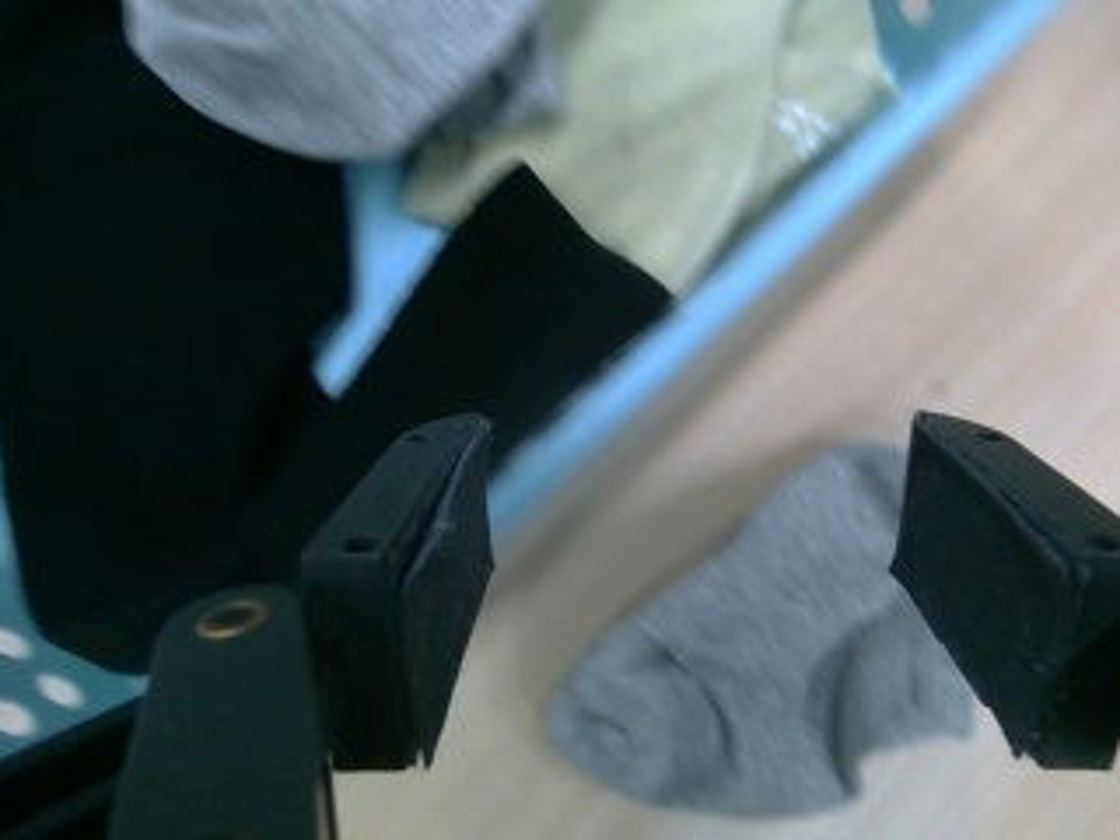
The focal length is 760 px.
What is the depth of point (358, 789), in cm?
19.1
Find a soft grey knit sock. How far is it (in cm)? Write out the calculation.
Position in the image: (778, 673)
Endpoints: (709, 566), (843, 799)
Size in pixels = √((843 − 709)² + (799 − 566)²) = 269 px
True size ≈ 7.0 cm
Depth = focal length × true size ÷ size in pixels = 760 × 7.0 ÷ 269 = 19.8 cm
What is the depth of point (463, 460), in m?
0.09
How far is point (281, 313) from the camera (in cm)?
18.4
